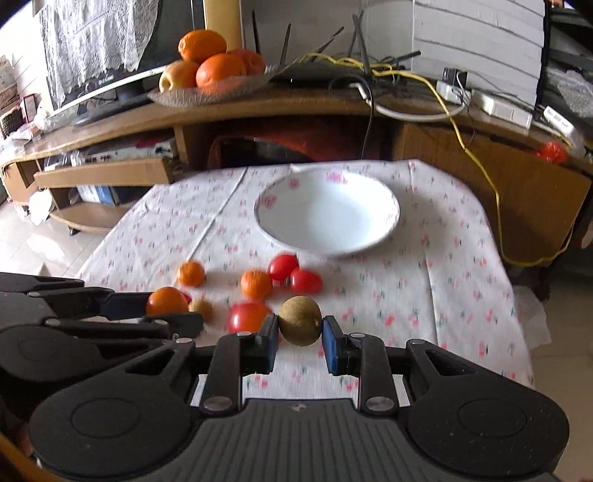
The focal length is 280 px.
Query: need distance point (441,267) to point (467,246)
Answer in millimeters.
Result: Just about 61 mm.
Query: How far apart are point (298,122) and point (115,243) in real space, point to point? Answer in millimeters.
Result: Straight line: 409 mm.
Query: What distance is there between point (277,170) and point (290,315)? Answer in millimeters.
Result: About 376 mm, straight-line.
Query: Checking: how far is point (89,359) from my camera right now? Answer in millimeters.
Result: The depth is 74 mm.
Query: Please verify whether the lens is less than 200 mm from point (441,267).
Result: nope
Query: Tell me how far into the scene point (115,243) sits, measured from the camera. Answer in millimeters.
Result: About 364 mm.
